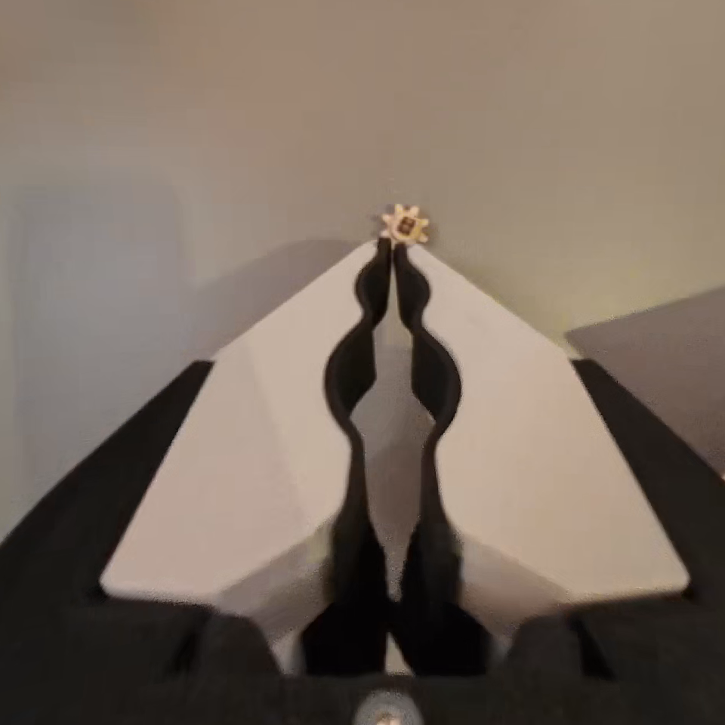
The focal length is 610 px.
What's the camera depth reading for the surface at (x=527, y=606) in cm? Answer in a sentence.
The depth is 6.7 centimetres.
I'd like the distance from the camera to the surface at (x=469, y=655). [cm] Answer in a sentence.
Its depth is about 19.4 centimetres.
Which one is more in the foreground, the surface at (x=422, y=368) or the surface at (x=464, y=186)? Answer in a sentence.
The surface at (x=422, y=368) is in front.
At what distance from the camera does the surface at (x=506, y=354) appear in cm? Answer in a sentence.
That's 9.6 centimetres.
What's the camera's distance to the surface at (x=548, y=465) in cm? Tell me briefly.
Close to 7.8 centimetres.
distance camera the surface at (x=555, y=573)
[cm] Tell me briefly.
Close to 6.6 centimetres.
